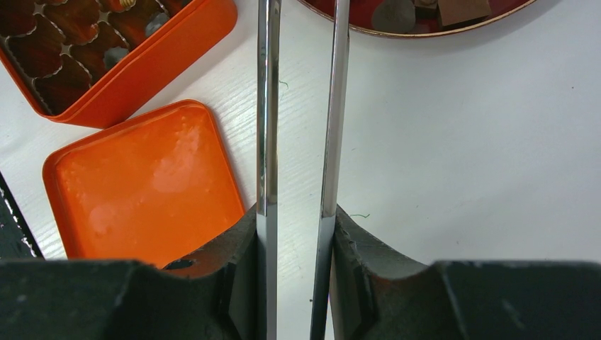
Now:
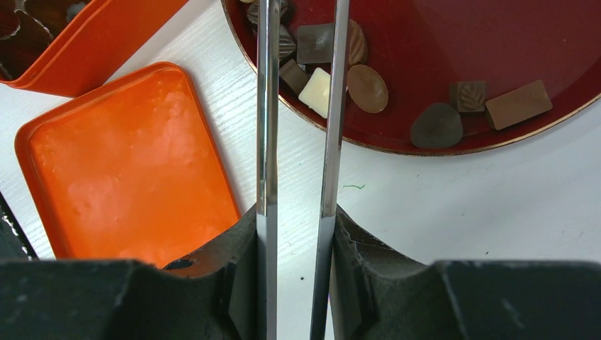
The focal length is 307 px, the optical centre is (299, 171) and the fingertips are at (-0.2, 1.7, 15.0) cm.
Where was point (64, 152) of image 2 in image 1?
[89, 178]
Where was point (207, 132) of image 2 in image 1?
[226, 163]
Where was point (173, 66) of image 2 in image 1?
[197, 103]
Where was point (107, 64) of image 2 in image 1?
[136, 100]
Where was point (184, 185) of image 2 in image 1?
[203, 212]
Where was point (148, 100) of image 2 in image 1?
[172, 133]
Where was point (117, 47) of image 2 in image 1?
[146, 86]
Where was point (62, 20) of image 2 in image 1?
[99, 62]
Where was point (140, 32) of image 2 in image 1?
[168, 74]
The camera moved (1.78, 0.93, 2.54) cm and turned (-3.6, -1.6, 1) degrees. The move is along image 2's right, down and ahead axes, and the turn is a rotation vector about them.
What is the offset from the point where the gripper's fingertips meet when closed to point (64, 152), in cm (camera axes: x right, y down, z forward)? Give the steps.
In image 1: (89, 178)
Lens distortion: small
Without the rotation = (89, 178) rotated by (3.6, 1.6, -1) degrees = (101, 162)
Disparity in x = 101 - 64 = 37 px
Pixels from centre = 101 - 299 = -198 px
Depth = (focal length · move right - pixels from centre · move ahead) / disparity = (307 · 1.78 - (-198) · 2.54) / 37 = (546.46 - (-502.92)) / 37 = 1049.38 / 37 = 28.4 cm
Right of the camera ≈ -21.9 cm
Down from the camera ≈ -1.7 cm
From the fingertips = (right, down, depth) - fingertips = (-21.9, -1.7, 28.4) - (-0.2, 1.7, 15.0) = (-21.7, -3.4, 13.4) cm
Between the fingers? no
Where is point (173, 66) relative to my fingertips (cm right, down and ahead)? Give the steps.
In image 1: (197, 103)
Lens distortion: small
Without the rotation = (197, 103) rotated by (3.6, 1.6, -1) degrees = (204, 85)
Disparity in x = 204 - 173 = 31 px
Pixels from centre = 204 - 299 = -95 px
Depth = (focal length · move right - pixels from centre · move ahead) / disparity = (307 · 1.78 - (-95) · 2.54) / 31 = (546.46 - (-241.3)) / 31 = 787.76 / 31 = 25.4 cm
Right of the camera = (x - centre x) · depth / focal length = (173 - 299) · 25.4 / 307 = -10.4 cm
Down from the camera = (y - centre y) · depth / focal length = (66 - 171) · 25.4 / 307 = -8.7 cm
From the fingertips = (right, down, depth) - fingertips = (-10.4, -8.7, 25.4) - (-0.2, 1.7, 15.0) = (-10.2, -10.4, 10.4) cm
Between the fingers? no
